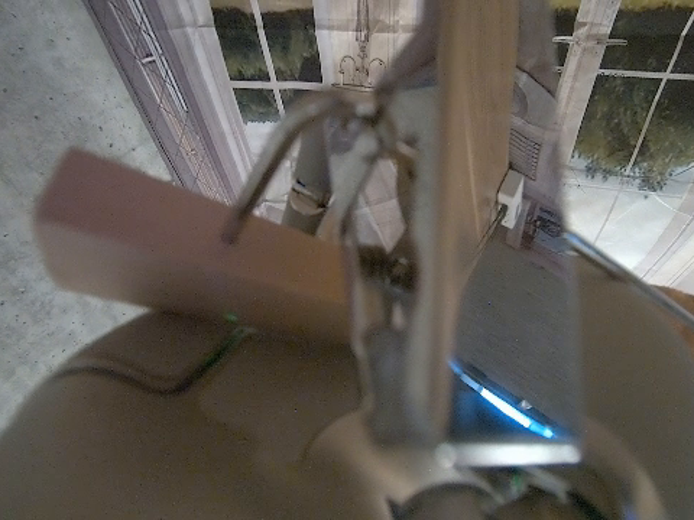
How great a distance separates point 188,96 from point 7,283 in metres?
0.411

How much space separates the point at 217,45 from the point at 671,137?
2.160 feet

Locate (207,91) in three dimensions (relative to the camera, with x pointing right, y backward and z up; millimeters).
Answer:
(-242, -599, 273)

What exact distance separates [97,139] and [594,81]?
2.820ft

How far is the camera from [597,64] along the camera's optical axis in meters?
0.382

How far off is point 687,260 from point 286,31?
685 mm

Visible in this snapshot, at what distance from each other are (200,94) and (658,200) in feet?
2.429

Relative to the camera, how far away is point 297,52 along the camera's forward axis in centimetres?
51.6

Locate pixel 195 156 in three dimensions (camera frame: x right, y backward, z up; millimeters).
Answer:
(-305, -694, 194)

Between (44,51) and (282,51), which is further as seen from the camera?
(44,51)

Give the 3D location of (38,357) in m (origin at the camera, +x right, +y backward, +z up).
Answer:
(-0.559, -0.631, -0.166)

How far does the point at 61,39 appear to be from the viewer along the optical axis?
1.993 feet

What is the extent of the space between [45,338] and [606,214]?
973mm

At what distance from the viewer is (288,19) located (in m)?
0.488

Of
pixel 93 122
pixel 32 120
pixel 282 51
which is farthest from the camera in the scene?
pixel 93 122

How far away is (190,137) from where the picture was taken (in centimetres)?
66.5

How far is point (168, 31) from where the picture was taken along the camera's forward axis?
54.4 centimetres

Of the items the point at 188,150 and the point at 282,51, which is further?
the point at 188,150

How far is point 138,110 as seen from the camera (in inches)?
25.61

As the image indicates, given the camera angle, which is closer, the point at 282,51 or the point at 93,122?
the point at 282,51

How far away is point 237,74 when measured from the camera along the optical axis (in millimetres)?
564

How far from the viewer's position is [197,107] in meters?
0.623

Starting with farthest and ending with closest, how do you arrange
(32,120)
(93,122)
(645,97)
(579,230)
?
(93,122) → (32,120) → (579,230) → (645,97)
